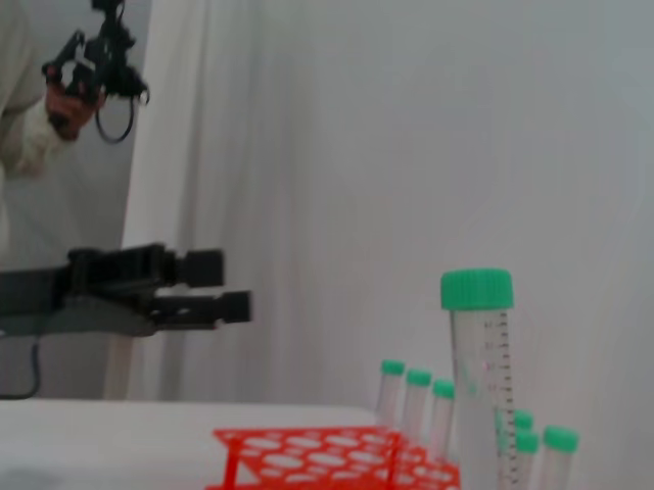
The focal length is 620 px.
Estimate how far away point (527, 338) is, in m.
0.631
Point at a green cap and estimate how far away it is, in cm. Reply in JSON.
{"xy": [562, 439], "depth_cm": 43.2}
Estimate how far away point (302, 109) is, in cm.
110.3
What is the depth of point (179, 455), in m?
0.600
